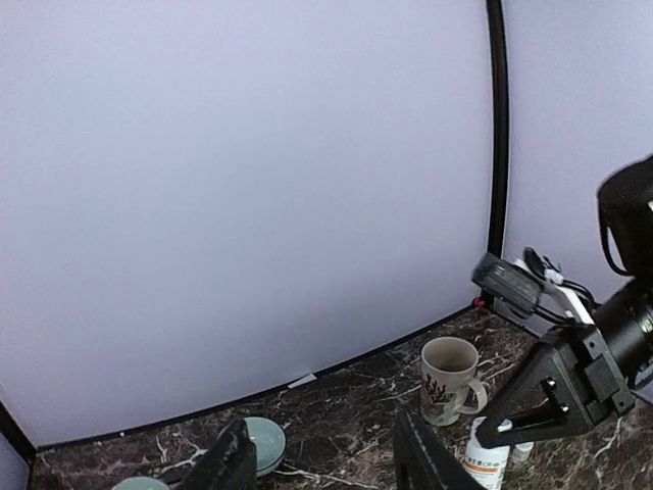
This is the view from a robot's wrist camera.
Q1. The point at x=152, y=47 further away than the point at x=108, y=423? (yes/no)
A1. no

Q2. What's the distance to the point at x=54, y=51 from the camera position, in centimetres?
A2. 34.9 centimetres

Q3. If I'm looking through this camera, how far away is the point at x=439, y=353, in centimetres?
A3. 54.2 centimetres

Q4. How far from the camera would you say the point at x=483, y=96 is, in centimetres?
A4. 71.0 centimetres

